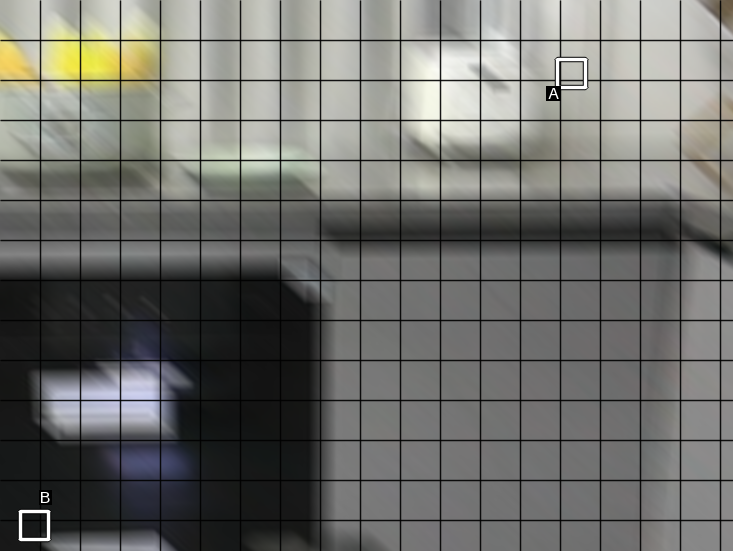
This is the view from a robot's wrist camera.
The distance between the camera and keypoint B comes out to 1.5 meters.
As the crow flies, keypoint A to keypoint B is 1.2 meters.
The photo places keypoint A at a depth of 2.1 meters.
